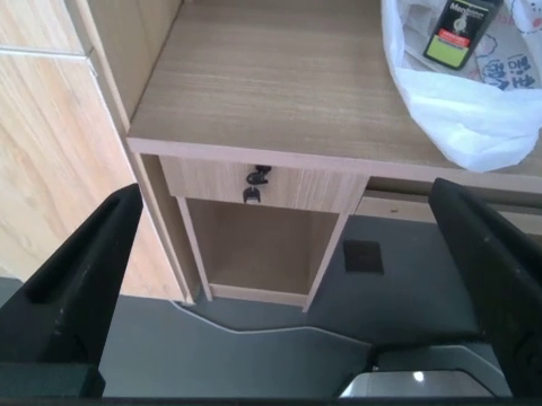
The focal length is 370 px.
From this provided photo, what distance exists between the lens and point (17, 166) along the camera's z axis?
1.750 feet

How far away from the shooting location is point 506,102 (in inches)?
16.77

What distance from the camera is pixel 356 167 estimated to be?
1.541ft

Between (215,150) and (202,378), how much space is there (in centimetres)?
74.4

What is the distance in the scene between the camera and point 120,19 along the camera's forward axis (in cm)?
41.7

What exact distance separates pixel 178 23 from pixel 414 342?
989 millimetres

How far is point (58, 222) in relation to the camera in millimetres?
670

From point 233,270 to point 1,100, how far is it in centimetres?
68.7

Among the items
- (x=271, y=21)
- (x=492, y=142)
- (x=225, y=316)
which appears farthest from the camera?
(x=225, y=316)

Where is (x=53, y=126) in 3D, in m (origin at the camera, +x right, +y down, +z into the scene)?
(-0.278, -0.097, 0.458)

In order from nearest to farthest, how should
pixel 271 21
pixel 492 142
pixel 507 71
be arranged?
pixel 492 142 < pixel 507 71 < pixel 271 21

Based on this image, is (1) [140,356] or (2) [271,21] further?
(1) [140,356]

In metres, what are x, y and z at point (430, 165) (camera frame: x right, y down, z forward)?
(0.193, -0.046, 0.463)

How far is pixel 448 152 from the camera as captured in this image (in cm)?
45.1

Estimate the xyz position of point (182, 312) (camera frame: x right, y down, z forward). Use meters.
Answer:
(-0.259, 0.322, 1.062)

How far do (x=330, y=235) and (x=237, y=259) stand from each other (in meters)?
0.383

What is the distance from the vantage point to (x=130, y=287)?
933 mm

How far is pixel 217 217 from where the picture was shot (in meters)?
0.986

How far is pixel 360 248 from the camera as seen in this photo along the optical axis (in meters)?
1.200

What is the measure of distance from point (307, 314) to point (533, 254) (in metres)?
1.031

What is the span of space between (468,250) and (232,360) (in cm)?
99.4

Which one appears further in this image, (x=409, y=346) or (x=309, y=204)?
(x=409, y=346)

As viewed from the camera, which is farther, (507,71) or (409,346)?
(409,346)
